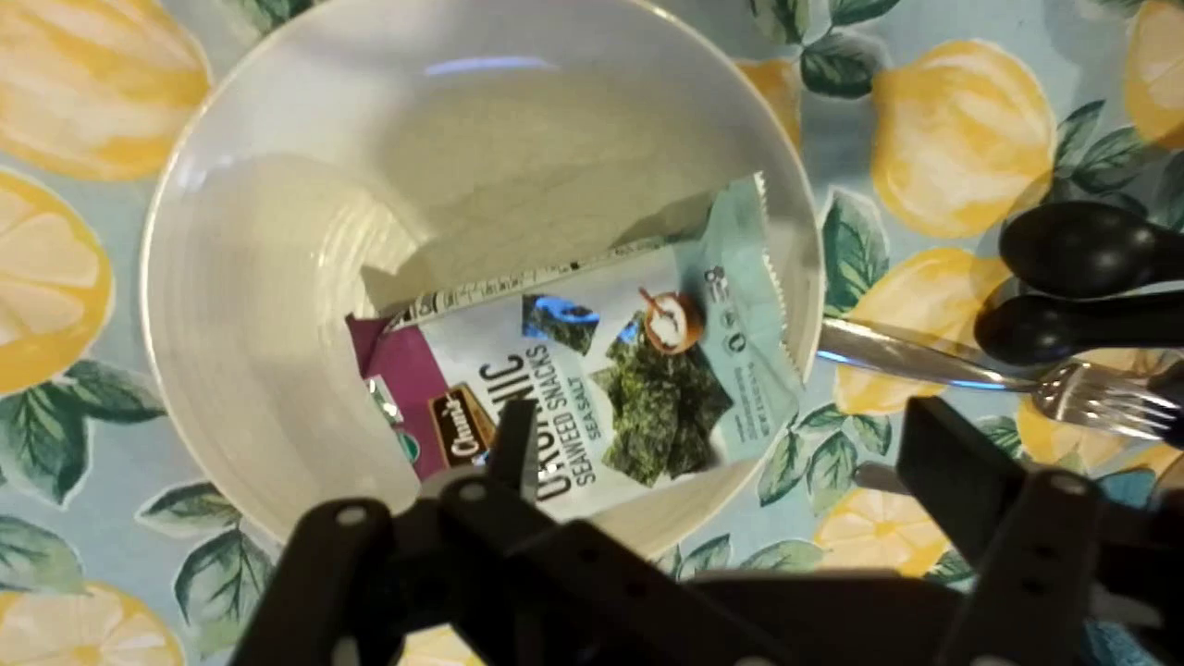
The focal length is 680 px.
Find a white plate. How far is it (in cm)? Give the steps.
Pixel: (495, 126)
Endpoints: (145, 329), (773, 117)
Apparent span = sqrt((773 - 145)**2 + (329 - 117)**2) = 663 px
True span ~ 20.0 cm
Depth = focal length * true span / apparent span = 680 * 20.0 / 663 = 20.5 cm
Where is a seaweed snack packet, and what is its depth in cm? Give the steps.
Pixel: (635, 339)
Endpoints: (399, 442), (782, 306)
Apparent span = sqrt((782 - 399)**2 + (442 - 306)**2) = 406 px
True span ~ 12.3 cm
Depth = focal length * true span / apparent span = 680 * 12.3 / 406 = 20.6 cm
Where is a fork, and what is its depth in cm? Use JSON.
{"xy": [1083, 394], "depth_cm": 31.8}
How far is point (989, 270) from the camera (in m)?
0.285
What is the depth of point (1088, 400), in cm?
32.0
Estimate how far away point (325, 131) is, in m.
0.196
